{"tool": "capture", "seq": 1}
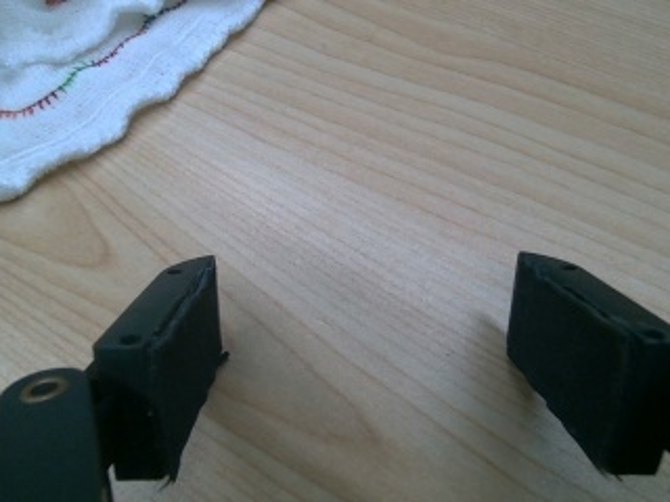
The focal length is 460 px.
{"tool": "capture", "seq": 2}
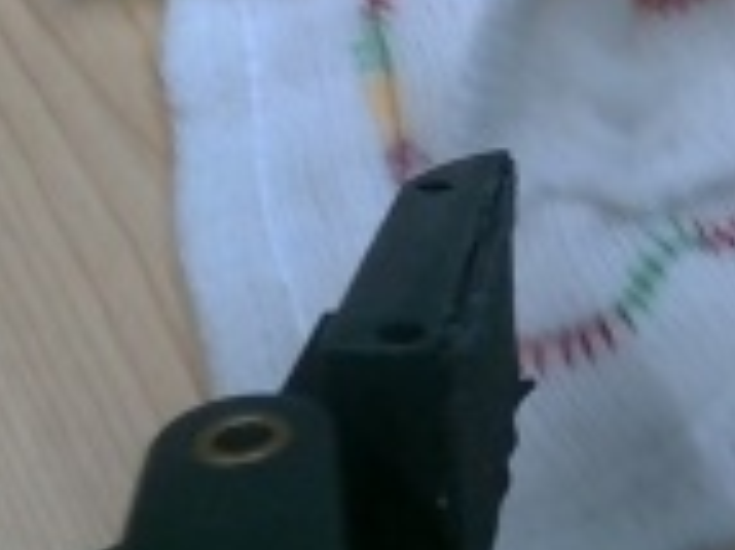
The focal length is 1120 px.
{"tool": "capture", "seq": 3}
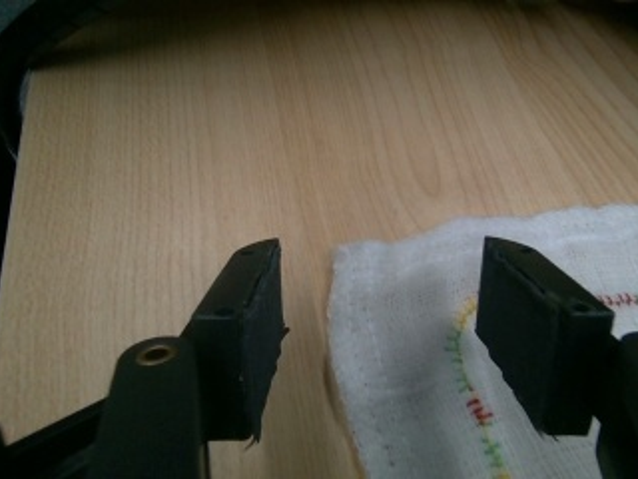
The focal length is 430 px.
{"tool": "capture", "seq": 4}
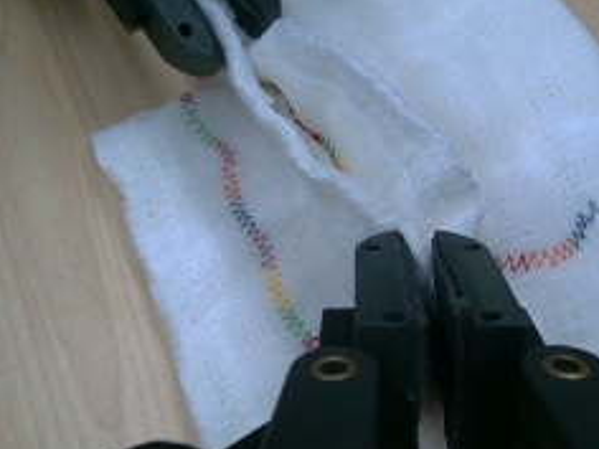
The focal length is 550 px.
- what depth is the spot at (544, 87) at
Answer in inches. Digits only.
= 5.1
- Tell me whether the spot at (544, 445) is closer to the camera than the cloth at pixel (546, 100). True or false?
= True.
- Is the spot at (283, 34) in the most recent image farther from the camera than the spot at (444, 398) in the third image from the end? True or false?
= True.
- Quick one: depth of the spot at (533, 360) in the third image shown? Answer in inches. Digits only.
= 2.8
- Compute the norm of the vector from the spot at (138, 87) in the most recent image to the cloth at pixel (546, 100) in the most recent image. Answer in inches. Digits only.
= 5.2
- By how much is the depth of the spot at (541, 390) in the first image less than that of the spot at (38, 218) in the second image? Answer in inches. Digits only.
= 2.3
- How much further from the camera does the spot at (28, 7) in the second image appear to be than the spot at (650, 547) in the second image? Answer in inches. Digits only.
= 1.3
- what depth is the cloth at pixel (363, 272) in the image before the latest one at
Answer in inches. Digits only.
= 4.9
